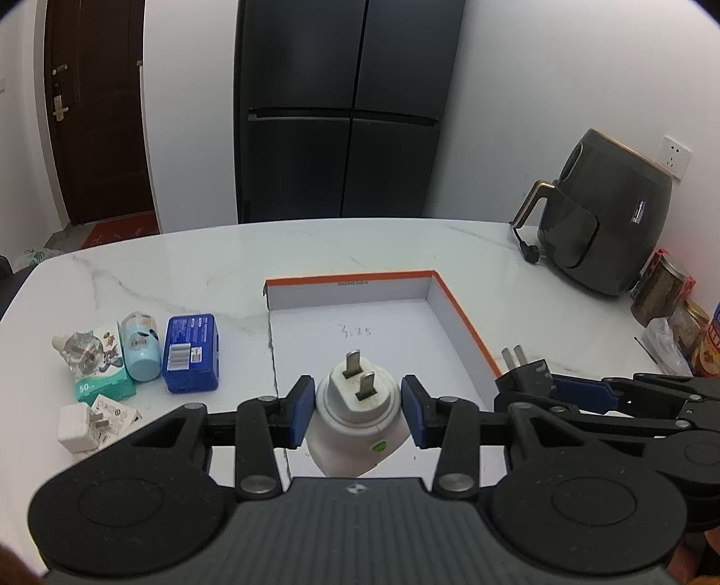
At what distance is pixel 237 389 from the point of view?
1.102 feet

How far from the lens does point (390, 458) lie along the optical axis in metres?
0.30

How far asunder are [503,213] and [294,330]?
39.68 inches

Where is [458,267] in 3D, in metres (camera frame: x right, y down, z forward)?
(0.172, -0.070, 0.562)

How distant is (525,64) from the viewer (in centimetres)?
78.5

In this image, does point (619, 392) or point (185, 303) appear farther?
point (185, 303)

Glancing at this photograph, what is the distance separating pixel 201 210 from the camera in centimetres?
122.9

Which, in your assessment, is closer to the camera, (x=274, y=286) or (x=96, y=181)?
(x=274, y=286)

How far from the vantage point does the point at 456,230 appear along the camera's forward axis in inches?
26.18

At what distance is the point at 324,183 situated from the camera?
52.59 inches

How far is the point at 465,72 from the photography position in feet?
3.55

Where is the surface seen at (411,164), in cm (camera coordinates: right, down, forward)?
(23.2, -63.2, 137.7)

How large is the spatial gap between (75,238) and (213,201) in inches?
55.76

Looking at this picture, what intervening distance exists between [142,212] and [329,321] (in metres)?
2.21

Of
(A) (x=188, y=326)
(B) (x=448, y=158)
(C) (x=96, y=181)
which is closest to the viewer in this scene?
(A) (x=188, y=326)

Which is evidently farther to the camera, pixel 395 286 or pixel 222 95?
pixel 222 95

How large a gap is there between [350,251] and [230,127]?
2.881 ft

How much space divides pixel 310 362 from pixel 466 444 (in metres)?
0.31

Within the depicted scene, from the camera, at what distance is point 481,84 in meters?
1.03

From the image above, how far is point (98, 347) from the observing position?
286mm

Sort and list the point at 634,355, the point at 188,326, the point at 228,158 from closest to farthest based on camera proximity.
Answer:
the point at 188,326, the point at 634,355, the point at 228,158

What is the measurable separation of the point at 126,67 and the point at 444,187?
6.501ft

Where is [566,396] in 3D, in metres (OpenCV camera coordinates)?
(0.124, 0.053, 0.169)
